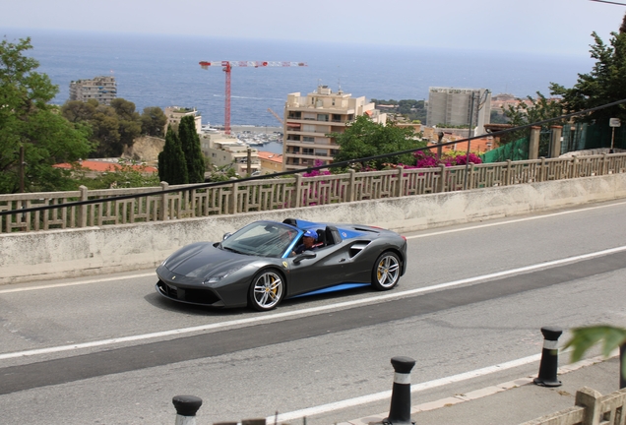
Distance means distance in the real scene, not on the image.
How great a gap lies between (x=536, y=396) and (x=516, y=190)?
13.0 meters

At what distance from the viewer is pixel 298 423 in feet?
22.9

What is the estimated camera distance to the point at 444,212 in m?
18.4

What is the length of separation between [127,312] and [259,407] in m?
4.02

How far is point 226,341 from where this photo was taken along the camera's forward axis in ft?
31.2

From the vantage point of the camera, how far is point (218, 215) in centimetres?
1463

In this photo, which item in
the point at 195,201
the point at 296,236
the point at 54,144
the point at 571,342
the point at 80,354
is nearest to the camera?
the point at 571,342

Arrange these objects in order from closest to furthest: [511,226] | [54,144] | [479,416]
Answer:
[479,416] → [511,226] → [54,144]

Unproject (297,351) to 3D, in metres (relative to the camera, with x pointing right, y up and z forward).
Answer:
(-0.19, -1.72, 9.30)

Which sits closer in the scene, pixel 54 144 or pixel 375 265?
pixel 375 265

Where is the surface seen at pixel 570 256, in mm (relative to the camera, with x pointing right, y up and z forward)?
(5309, -903, 15516)

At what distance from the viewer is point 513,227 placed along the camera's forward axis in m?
18.4

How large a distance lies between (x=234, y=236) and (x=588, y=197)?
13.7m

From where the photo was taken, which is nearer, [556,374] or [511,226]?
[556,374]

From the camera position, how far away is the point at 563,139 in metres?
28.1

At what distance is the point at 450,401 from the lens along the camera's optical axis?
7371 millimetres

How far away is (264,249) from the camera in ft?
37.5

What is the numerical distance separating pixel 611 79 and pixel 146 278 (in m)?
23.7

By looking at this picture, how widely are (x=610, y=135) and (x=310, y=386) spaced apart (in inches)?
1009

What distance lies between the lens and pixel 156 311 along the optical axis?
1088cm

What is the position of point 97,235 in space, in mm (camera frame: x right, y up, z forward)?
(-3710, -399, 12977)

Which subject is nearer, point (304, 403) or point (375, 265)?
point (304, 403)

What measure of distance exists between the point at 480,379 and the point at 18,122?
36.5m
